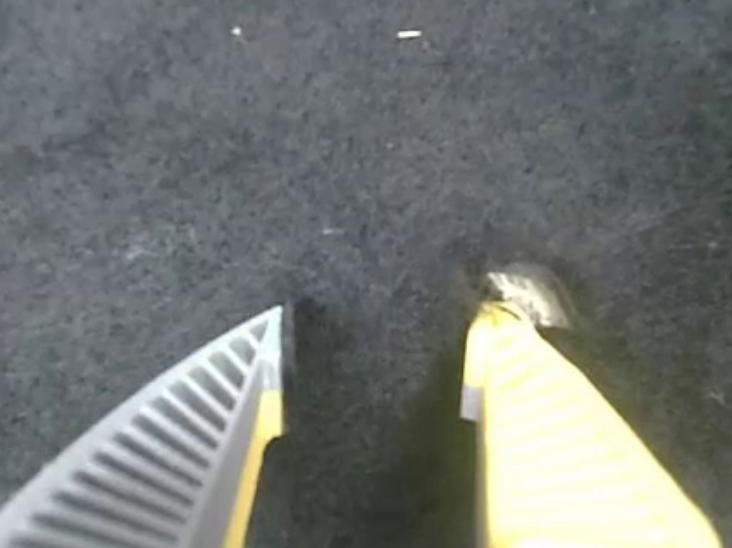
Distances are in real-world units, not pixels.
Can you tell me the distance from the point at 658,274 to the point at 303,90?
60 mm

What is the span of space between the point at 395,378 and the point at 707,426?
1.99 inches

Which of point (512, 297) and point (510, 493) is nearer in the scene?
point (510, 493)

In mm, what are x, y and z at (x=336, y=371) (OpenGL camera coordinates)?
(-5, -15, -123)

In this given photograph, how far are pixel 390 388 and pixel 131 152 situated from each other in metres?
0.05

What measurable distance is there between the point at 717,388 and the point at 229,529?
0.08 metres

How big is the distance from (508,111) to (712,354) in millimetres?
51

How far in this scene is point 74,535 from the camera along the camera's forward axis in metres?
0.08

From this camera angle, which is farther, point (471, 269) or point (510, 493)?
point (471, 269)

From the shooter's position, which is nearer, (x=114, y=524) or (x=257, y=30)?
(x=114, y=524)

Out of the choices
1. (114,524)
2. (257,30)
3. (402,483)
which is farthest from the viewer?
(402,483)

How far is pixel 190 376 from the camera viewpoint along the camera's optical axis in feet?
0.34

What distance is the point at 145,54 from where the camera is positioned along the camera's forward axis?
10.7cm

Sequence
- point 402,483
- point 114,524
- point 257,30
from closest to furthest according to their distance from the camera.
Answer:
point 114,524 → point 257,30 → point 402,483

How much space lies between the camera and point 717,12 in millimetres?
111

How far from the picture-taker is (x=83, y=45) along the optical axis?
0.348ft

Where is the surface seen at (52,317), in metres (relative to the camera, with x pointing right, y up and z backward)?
(-0.047, -0.007, -0.118)

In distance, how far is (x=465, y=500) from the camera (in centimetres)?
13.1

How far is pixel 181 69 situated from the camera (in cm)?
10.8

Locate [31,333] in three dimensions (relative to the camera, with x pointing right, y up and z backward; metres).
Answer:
(-0.051, -0.009, -0.118)

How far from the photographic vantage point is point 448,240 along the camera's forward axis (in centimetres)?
11.8

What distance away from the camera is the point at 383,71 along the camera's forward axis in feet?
0.36
